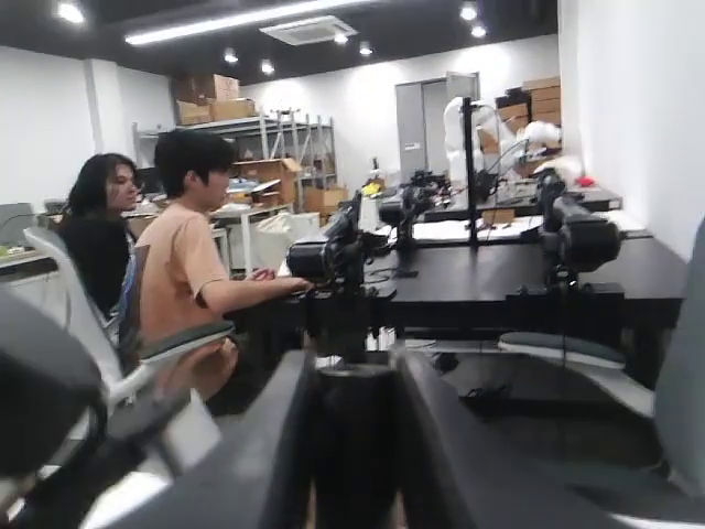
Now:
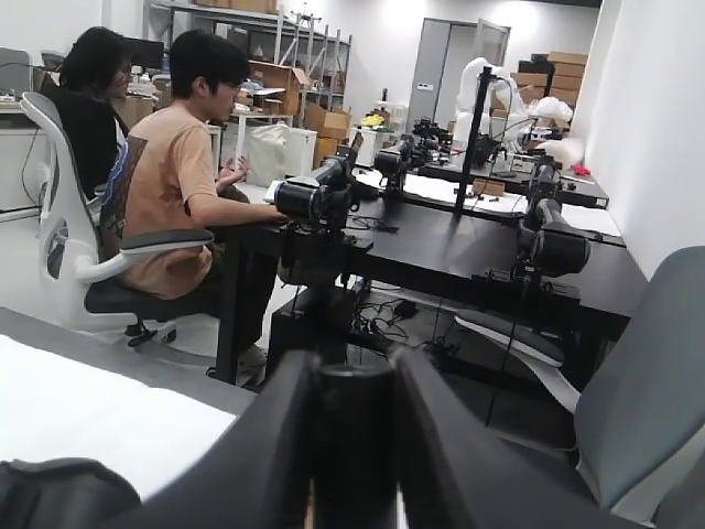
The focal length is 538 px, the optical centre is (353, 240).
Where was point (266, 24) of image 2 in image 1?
[249, 127]
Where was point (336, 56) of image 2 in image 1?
[321, 140]
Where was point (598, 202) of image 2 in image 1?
[611, 204]
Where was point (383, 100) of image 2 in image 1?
[375, 169]
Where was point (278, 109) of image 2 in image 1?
[277, 200]
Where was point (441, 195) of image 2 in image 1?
[453, 234]
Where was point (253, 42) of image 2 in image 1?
[242, 147]
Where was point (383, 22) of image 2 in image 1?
[358, 98]
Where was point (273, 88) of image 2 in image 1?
[269, 182]
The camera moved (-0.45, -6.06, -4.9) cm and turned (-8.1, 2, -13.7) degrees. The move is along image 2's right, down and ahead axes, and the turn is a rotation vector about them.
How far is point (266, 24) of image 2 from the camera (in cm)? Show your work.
Match in image 1: (249, 127)
Lens distortion: small
Corrected for the turn = (249, 127) rotated by (8.1, -2, 13.7) degrees = (265, 19)
Shift in y = 19 - 24 = -5 px, too small to triangulate
Estimated depth ≈ 611.2 cm
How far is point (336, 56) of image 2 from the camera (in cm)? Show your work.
Match in image 1: (321, 140)
Lens distortion: small
Corrected for the turn = (321, 140) rotated by (8.1, -2, 13.7) degrees = (336, 52)
Shift in y = 52 - 56 = -4 px, too small to triangulate
Estimated depth ≈ 665.7 cm
